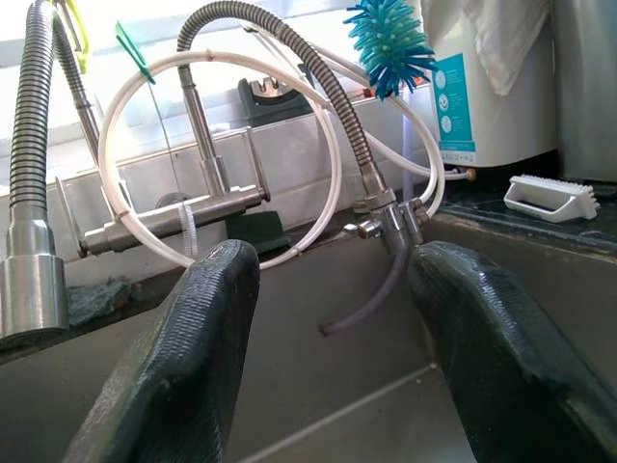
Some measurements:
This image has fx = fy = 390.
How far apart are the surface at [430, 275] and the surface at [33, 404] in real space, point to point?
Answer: 395 mm.
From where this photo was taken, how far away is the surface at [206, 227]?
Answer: 408 mm.
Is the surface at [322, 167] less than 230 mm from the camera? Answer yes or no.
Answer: No.
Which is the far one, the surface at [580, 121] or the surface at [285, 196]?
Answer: The surface at [285, 196].
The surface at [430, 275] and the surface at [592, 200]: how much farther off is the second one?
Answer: 205 mm.
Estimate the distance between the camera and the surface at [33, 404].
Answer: 340 mm.
